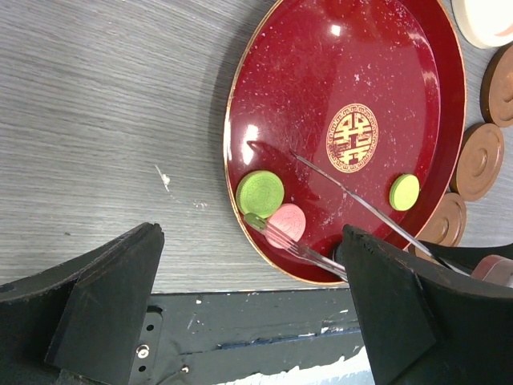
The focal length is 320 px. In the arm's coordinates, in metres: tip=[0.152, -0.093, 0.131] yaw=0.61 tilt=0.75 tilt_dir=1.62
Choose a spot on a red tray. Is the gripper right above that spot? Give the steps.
Red tray: pixel (351, 84)
Where the gripper would land: (183, 181)
Error right in the image ≈ 0.167 m
Error up in the image ≈ 0.081 m
Image right, in the arm's axes = (cos(yaw), sin(yaw)) = (cos(0.61), sin(0.61)) = (0.820, 0.573)
Image up, in the arm's axes = (-sin(yaw), cos(yaw)) = (-0.573, 0.820)
Move = error right × image right + error up × image up = 0.167 × (0.820, 0.573) + 0.081 × (-0.573, 0.820) = (0.091, 0.162) m
New position = tip + move = (0.152, -0.093) + (0.091, 0.162) = (0.243, 0.069) m
Distance to move = √(0.091² + 0.162²) = 0.186 m
Lined up (within 0.02 m)? 0.186 ≥ 0.02, so no
